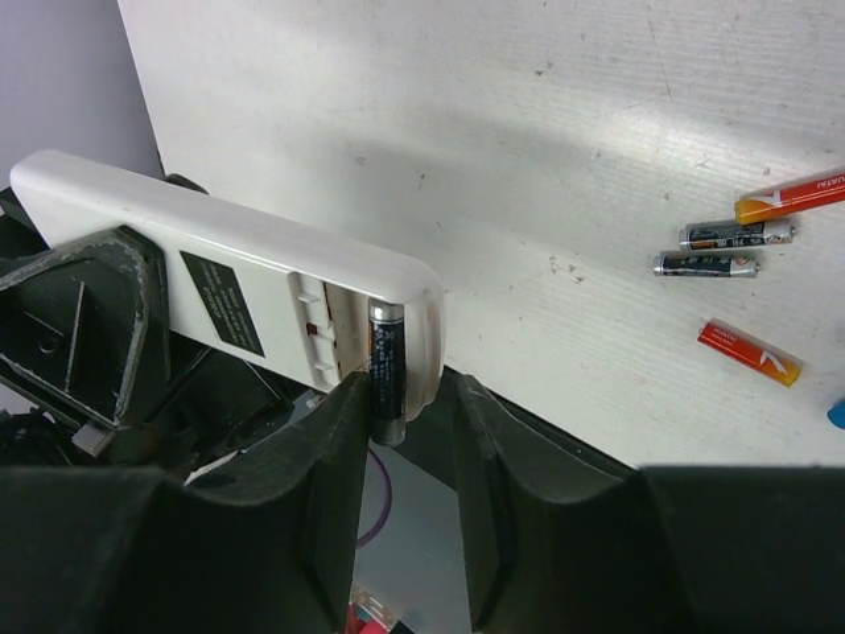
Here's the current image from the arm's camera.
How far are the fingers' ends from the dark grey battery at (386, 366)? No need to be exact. 0.02 m.
